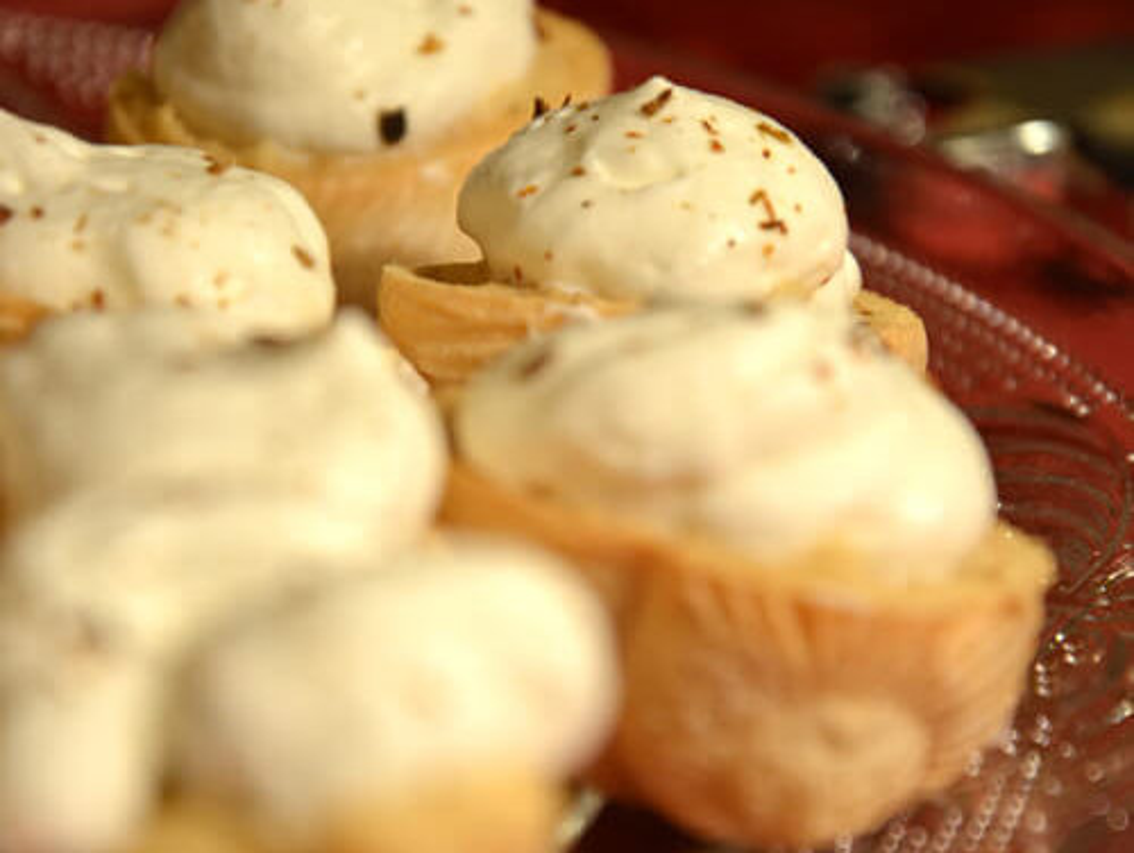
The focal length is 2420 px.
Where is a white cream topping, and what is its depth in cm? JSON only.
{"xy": [738, 436], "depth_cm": 16.5}
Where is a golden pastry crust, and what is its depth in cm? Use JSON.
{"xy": [511, 314], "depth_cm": 19.6}
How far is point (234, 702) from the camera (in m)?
0.149
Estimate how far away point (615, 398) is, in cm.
16.6
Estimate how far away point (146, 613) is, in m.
0.153
